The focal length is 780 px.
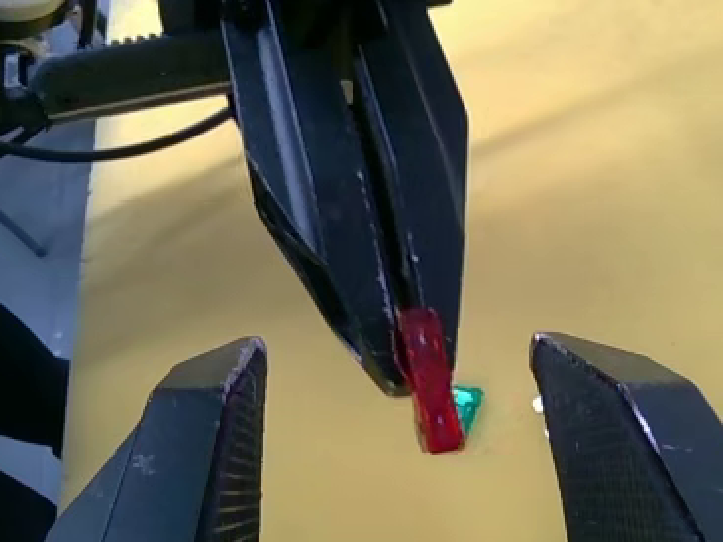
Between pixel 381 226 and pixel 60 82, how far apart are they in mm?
79

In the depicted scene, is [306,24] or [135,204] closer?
[306,24]

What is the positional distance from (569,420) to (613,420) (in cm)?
1.5

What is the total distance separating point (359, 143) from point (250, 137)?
18 mm

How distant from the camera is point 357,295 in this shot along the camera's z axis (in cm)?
11.2

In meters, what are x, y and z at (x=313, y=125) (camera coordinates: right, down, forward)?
(-0.008, -0.023, 0.124)

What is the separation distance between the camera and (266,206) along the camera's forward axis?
12.7 centimetres

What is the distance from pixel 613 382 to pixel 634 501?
12mm

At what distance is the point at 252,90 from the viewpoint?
0.13 m

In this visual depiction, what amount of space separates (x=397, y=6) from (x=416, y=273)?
5.5cm

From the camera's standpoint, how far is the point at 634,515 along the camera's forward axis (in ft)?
0.23

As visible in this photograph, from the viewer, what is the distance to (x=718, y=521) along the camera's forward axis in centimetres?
6.2

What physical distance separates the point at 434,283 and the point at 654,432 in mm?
48

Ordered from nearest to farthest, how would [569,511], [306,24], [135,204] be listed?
[569,511] → [306,24] → [135,204]

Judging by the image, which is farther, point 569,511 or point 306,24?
point 306,24

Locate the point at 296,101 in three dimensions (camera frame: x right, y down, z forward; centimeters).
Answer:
(-1.1, -2.7, 12.6)

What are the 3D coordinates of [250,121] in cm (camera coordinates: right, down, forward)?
(-1.8, -2.5, 12.9)

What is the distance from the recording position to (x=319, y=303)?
11.9 cm

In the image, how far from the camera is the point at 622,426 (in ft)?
0.24

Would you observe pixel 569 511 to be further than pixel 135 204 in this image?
No

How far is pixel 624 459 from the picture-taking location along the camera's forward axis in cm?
7.3

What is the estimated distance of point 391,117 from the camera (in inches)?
4.98

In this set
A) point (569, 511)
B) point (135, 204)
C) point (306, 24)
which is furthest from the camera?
point (135, 204)
